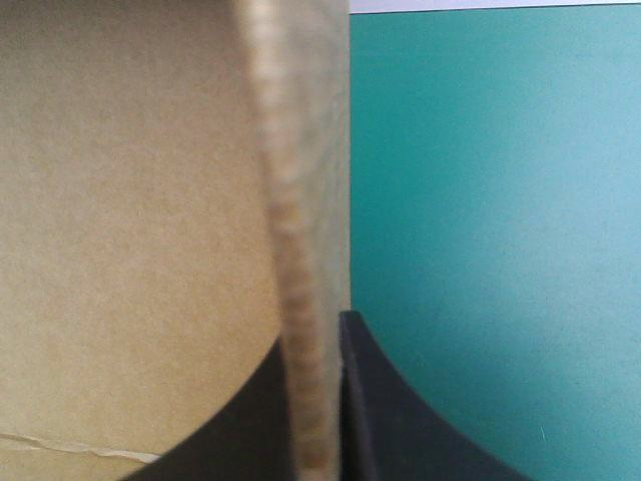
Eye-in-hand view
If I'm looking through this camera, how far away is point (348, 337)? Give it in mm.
Somewhere near 103 millimetres.
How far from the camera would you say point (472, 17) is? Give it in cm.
Around 47.6 centimetres.
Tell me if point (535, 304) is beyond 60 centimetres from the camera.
no
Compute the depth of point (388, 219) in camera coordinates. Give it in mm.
Roughly 448 millimetres from the viewpoint.
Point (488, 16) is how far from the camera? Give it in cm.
It's roughly 46.8 centimetres from the lens.
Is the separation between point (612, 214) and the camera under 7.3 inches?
no
